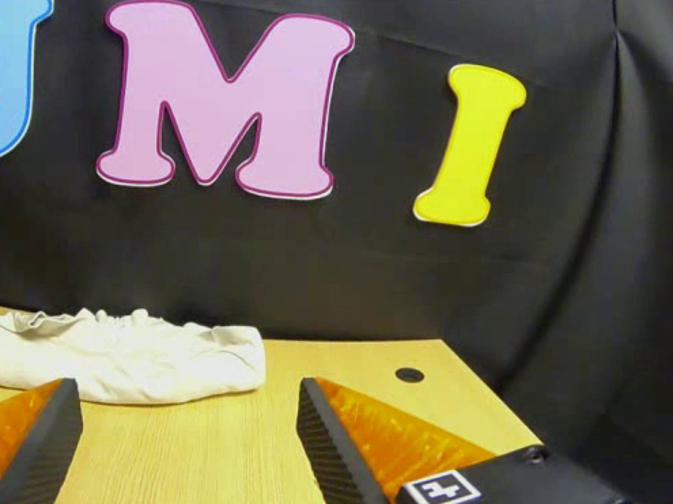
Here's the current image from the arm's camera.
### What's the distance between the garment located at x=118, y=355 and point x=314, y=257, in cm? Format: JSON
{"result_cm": 37}

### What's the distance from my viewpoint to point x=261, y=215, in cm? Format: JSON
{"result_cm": 66}

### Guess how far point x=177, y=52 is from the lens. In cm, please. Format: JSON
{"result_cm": 50}

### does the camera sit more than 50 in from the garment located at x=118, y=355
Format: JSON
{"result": false}

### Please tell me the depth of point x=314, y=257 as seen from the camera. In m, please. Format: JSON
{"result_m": 0.73}

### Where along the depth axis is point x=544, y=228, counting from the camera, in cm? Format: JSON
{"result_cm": 83}

